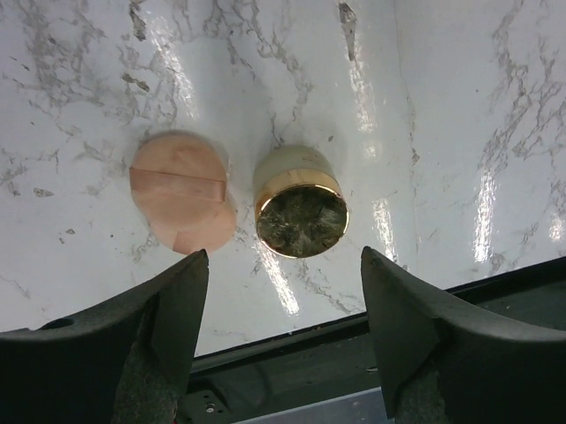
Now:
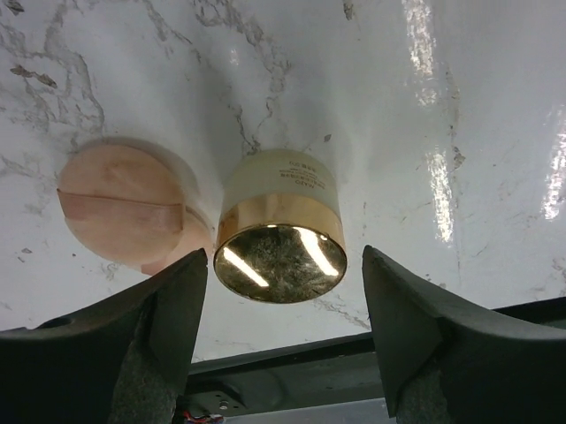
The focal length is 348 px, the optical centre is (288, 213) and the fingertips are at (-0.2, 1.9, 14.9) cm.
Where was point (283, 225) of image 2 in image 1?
[311, 185]
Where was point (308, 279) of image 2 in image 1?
[321, 233]
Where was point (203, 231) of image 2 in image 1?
[231, 211]
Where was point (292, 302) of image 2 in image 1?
[306, 256]
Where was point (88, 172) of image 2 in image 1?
[159, 154]
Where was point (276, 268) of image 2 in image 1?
[300, 223]
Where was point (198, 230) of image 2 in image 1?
[229, 209]
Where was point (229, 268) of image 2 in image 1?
[267, 222]
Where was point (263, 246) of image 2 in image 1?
[295, 202]
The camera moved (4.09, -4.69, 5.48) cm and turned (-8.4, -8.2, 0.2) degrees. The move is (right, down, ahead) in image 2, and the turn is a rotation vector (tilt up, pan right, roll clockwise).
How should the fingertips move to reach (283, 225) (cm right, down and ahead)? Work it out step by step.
In image 1: (311, 185)
Lens distortion: small
Without the rotation = (311, 185) rotated by (8.4, 8.2, -0.2) degrees = (363, 131)
Parallax in y = 131 - 225 = -94 px
Pixels from centre = 131 - 213 = -82 px
Depth = (focal length * move down - pixels from centre * move ahead) / parallax = (348 * (-4.69) - (-82) * 5.48) / (-94) = (-1632.12 - (-449.36)) / (-94) = -1182.76 / (-94) = 12.6 cm
Right of the camera = (x - centre x) * depth / focal length = (283 - 288) * 12.6 / 348 = -0.2 cm
Down from the camera = (y - centre y) * depth / focal length = (225 - 213) * 12.6 / 348 = 0.4 cm
From the fingertips = (right, down, depth) - fingertips = (-0.2, 0.4, 12.6) - (-0.2, 1.9, 14.9) = (0.0, -1.5, -2.3) cm
Between the fingers? no
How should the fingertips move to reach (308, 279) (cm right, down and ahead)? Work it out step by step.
In image 1: (321, 233)
Lens distortion: small
Without the rotation = (321, 233) rotated by (8.4, 8.2, -0.2) degrees = (373, 181)
Parallax in y = 181 - 279 = -98 px
Pixels from centre = 181 - 213 = -32 px
Depth = (focal length * move down - pixels from centre * move ahead) / parallax = (348 * (-4.69) - (-32) * 5.48) / (-98) = (-1632.12 - (-175.36)) / (-98) = -1456.76 / (-98) = 14.9 cm
Right of the camera = (x - centre x) * depth / focal length = (308 - 288) * 14.9 / 348 = 0.9 cm
Down from the camera = (y - centre y) * depth / focal length = (279 - 213) * 14.9 / 348 = 2.8 cm
From the fingertips = (right, down, depth) - fingertips = (0.9, 2.8, 14.9) - (-0.2, 1.9, 14.9) = (1.1, 0.9, 0.0) cm
Between the fingers? yes
